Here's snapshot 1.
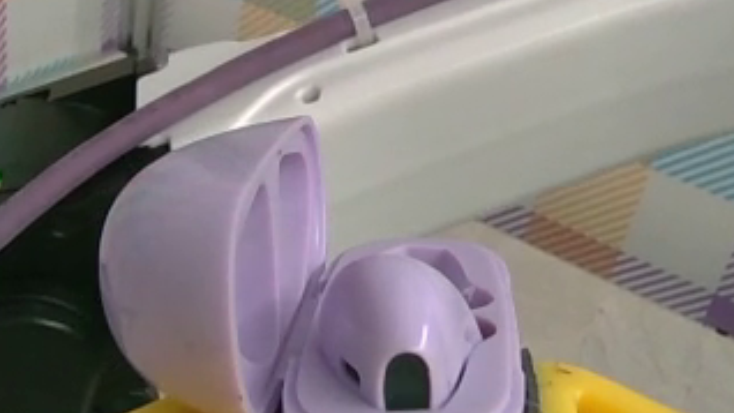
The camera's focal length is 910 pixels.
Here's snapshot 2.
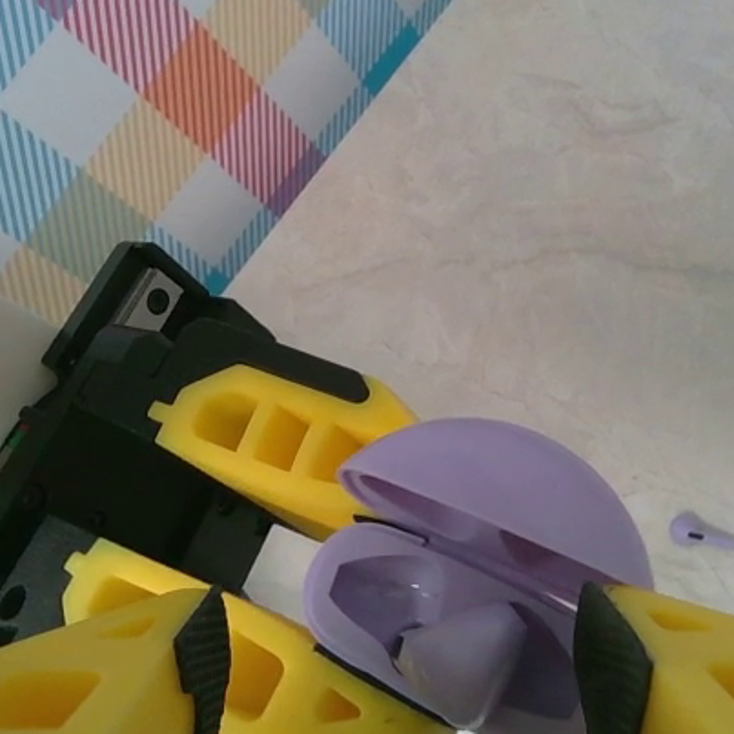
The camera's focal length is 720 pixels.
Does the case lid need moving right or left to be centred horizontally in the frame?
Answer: left
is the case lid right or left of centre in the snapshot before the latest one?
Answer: left
